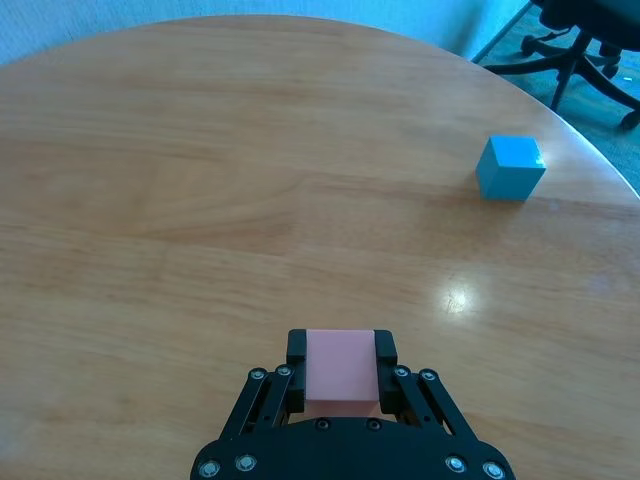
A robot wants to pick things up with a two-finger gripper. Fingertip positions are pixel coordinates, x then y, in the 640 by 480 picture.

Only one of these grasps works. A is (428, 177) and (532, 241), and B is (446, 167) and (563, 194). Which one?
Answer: B

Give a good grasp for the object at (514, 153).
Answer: [[464, 174], [542, 179]]

